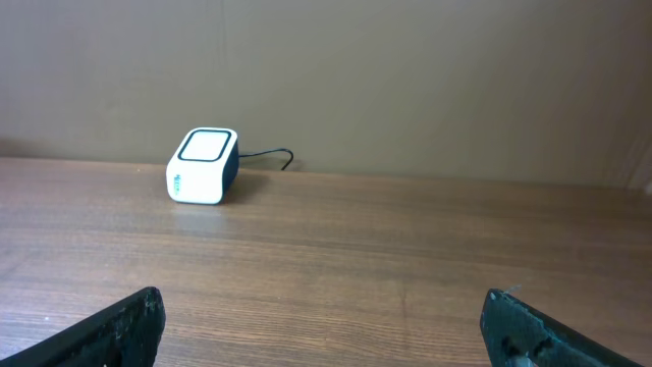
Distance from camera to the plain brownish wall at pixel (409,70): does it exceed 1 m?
no
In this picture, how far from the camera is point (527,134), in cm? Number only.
57.6
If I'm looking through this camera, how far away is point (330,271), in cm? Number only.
38.4
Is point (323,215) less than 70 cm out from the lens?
yes
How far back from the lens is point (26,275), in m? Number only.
0.366
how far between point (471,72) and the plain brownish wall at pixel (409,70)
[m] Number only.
0.101
